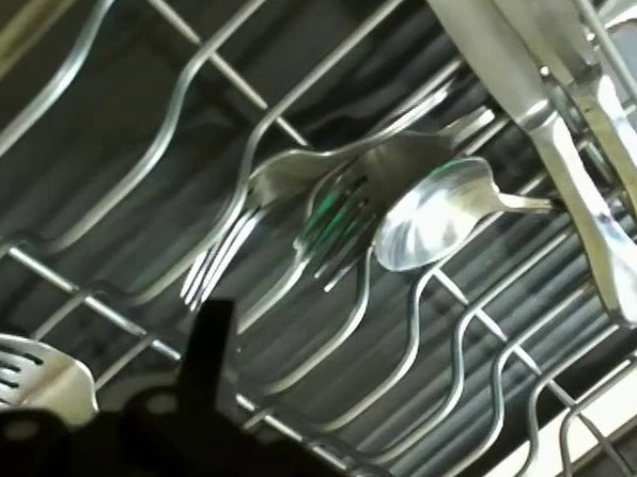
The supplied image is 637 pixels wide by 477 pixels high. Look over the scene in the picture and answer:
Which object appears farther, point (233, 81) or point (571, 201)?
point (571, 201)

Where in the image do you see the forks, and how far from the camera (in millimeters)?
(61,384), 271 millimeters

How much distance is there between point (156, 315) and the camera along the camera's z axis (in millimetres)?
274

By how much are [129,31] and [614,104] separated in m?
0.16

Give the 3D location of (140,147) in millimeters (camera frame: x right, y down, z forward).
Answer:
(-58, -30, 256)

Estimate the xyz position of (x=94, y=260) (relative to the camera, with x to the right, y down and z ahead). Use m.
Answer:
(-0.074, 0.007, 0.257)

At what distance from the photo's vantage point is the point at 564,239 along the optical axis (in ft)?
1.01

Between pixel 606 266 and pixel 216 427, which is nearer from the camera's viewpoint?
pixel 216 427

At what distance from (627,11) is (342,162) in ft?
0.41

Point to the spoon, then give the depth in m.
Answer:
[435,213], 0.257 m

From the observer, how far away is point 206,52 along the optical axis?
227mm

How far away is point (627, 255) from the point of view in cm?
30.7

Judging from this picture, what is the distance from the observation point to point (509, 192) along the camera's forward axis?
0.29 meters

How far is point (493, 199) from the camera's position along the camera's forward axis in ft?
0.91

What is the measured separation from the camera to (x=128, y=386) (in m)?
0.28

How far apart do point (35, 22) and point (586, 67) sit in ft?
0.59

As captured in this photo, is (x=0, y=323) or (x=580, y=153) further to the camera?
(x=580, y=153)

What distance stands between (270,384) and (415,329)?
60mm

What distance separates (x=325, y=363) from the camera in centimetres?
30.9
